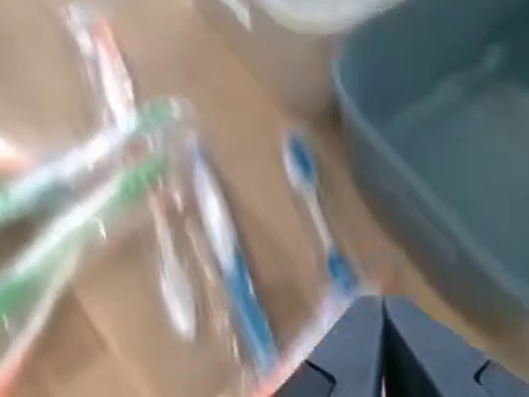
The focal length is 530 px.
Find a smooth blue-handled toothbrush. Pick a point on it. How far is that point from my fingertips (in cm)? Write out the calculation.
Where the fingertips would meet: at (389, 313), depth ≈ 10.9 cm
Smooth blue-handled toothbrush: at (300, 163), depth ≈ 25.8 cm
Forward = object depth − fingertip depth = 25.8 − 10.9 = 14.9 cm
Right of the fingertips ≈ -2.9 cm
Down from the fingertips ≈ -4.8 cm
Total distance = √(forward² + right² + down²) = √(14.9² + (-2.9)² + (-4.8)²) = 15.9 cm
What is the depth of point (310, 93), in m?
0.255
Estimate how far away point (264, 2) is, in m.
0.213
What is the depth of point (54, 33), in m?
0.289
